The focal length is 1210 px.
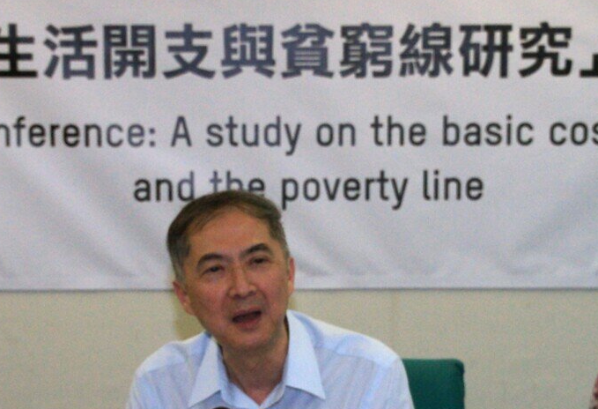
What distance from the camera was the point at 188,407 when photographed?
7.34 ft

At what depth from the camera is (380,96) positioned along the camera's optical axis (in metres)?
3.28

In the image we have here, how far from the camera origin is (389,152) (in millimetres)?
3293

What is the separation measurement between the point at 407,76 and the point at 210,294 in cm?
133

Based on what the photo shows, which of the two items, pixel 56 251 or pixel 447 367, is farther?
pixel 56 251

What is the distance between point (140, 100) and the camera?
326 cm

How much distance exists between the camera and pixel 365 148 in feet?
10.8

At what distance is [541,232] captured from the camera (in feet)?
10.9

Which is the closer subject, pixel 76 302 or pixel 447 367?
pixel 447 367

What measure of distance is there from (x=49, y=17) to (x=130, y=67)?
0.84 feet

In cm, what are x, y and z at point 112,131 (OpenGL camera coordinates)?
(-51, 20, -326)

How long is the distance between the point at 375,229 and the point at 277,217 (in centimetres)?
109

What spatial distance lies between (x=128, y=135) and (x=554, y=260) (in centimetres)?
122

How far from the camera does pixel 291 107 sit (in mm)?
3279

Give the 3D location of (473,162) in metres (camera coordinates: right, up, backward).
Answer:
(0.47, 0.11, -3.30)

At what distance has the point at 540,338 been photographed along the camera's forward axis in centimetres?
340

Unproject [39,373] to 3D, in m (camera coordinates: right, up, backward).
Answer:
(-0.73, -0.48, -3.37)

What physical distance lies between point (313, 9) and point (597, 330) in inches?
46.8

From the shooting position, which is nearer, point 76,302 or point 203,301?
point 203,301

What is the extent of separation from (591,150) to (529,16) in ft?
1.30

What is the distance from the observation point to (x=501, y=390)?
342 centimetres
